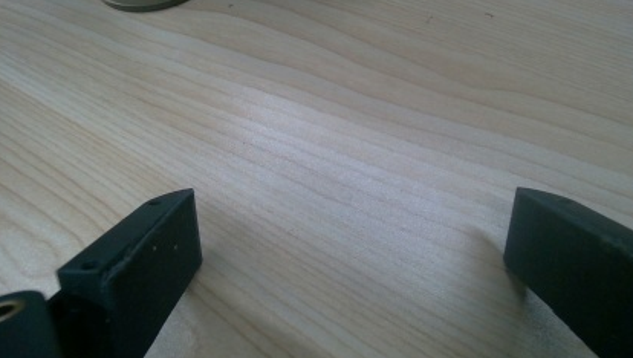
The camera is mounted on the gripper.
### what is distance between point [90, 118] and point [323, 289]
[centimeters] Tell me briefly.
Looks like 11.6 centimetres.

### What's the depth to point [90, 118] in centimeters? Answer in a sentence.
The camera is 13.6 centimetres from point [90, 118].

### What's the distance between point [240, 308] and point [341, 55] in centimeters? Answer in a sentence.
I'd say 11.4 centimetres.

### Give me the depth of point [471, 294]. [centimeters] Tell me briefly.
Looks like 10.2 centimetres.

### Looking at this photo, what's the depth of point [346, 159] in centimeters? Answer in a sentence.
The camera is 12.5 centimetres from point [346, 159].

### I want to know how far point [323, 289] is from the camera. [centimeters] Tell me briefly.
Somewhere near 10.3 centimetres.

